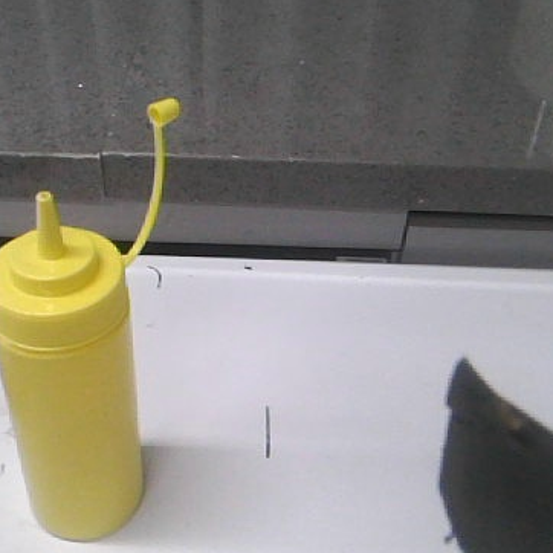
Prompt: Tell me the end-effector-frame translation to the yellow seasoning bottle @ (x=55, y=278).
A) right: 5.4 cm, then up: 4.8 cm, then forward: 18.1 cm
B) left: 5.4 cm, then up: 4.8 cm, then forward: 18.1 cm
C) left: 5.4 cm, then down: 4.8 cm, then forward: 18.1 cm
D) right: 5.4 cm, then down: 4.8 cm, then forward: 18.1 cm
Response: C

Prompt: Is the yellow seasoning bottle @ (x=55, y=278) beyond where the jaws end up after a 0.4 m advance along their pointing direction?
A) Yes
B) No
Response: B

